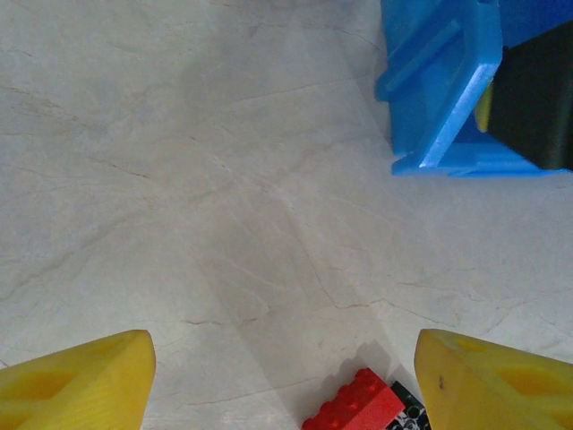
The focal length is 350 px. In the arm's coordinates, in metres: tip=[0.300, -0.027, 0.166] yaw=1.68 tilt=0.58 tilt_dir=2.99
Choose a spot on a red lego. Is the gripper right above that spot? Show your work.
Red lego: pixel (364, 405)
Spot straight below the gripper: (247, 291)
Gap right in the picture ≈ 0.069 m
Gap up in the picture ≈ -0.068 m
Picture right, in the arm's axes = (cos(yaw), sin(yaw)) = (cos(1.68), sin(1.68)) = (-0.109, 0.994)
Picture up, in the arm's axes = (-sin(yaw), cos(yaw)) = (-0.994, -0.109)
Move = gap right * picture right + gap up * picture up = 0.069 * (-0.109, 0.994) + (-0.068) * (-0.994, -0.109) = (0.060, 0.076) m
New position = tip + move = (0.300, -0.027) + (0.060, 0.076) = (0.360, 0.049) m
Distance to move = sqrt(0.060^2 + 0.076^2) = 0.097 m
Lined up (within 0.02 m)? 0.097 >= 0.02, so no
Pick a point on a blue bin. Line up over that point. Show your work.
Blue bin: pixel (444, 44)
Spot straight below the gripper: (247, 291)
Gap right in the picture ≈ 0.090 m
Gap up in the picture ≈ 0.127 m
Picture right, in the arm's axes = (cos(yaw), sin(yaw)) = (cos(1.68), sin(1.68)) = (-0.109, 0.994)
Picture up, in the arm's axes = (-sin(yaw), cos(yaw)) = (-0.994, -0.109)
Move = gap right * picture right + gap up * picture up = 0.090 * (-0.109, 0.994) + 0.127 * (-0.994, -0.109) = (-0.136, 0.076) m
New position = tip + move = (0.300, -0.027) + (-0.136, 0.076) = (0.164, 0.049) m
Distance to move = sqrt((-0.136)^2 + 0.076^2) = 0.156 m
Already lined up (within 0.02 m)? 0.156 >= 0.02, so no
